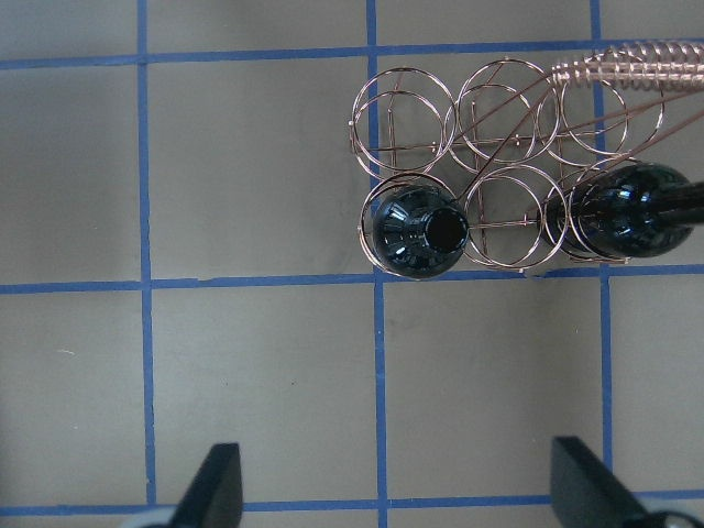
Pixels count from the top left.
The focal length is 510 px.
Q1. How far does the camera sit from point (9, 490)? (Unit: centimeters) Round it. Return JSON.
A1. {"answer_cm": 54}

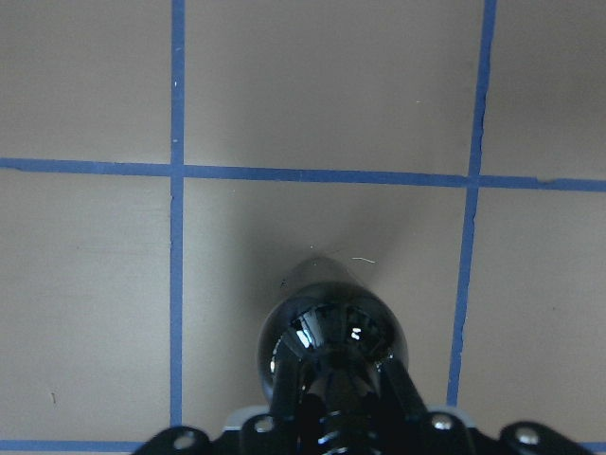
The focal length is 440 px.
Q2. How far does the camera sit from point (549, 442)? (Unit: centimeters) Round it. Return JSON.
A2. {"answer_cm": 10}

